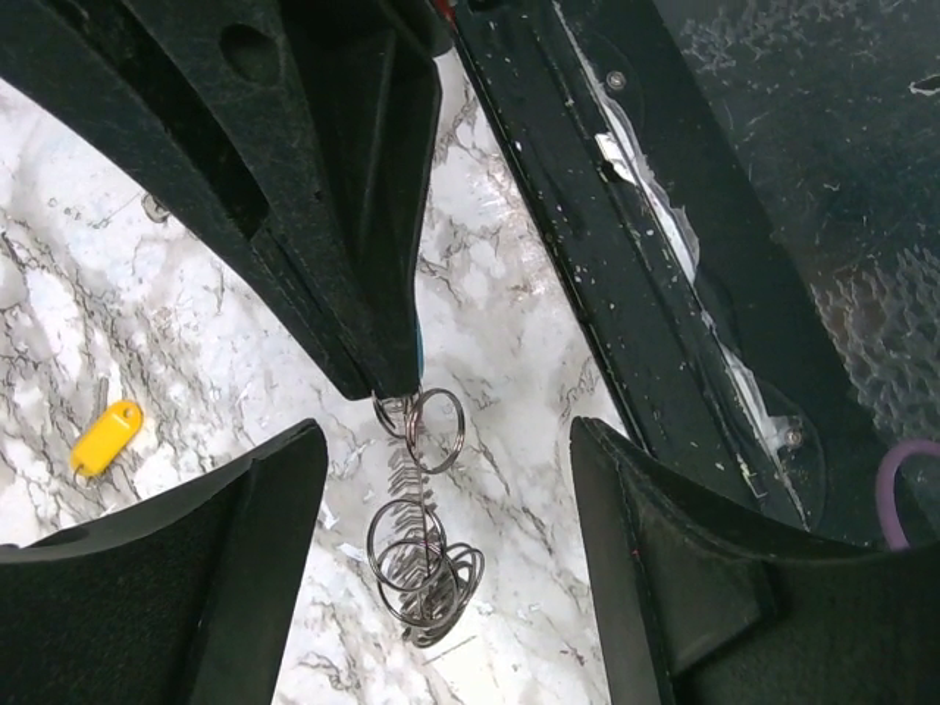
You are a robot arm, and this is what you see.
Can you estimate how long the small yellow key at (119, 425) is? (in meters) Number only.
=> 0.049
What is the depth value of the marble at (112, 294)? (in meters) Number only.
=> 0.347
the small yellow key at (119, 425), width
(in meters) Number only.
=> 0.021
